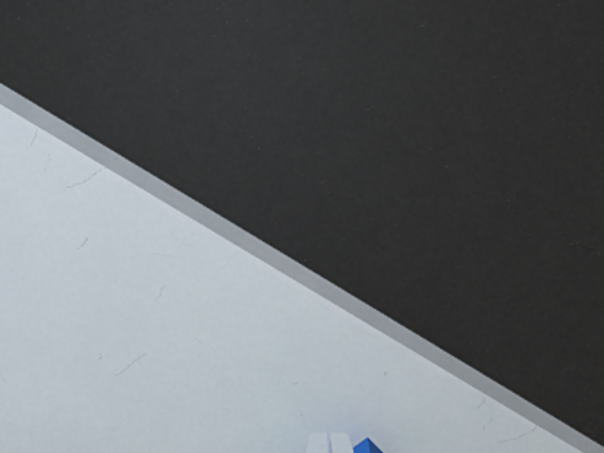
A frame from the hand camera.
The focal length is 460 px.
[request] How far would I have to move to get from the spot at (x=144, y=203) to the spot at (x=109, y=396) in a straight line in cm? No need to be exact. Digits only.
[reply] 9
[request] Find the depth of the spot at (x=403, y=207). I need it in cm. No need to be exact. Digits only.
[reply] 99
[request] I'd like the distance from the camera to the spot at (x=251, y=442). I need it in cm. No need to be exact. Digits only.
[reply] 21
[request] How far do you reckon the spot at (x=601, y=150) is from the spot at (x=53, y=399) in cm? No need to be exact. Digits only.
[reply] 106
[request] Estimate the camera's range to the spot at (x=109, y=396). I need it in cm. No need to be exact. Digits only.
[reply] 21
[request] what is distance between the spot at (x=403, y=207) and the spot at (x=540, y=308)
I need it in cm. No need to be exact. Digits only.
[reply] 39
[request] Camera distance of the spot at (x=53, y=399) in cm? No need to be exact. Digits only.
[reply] 21
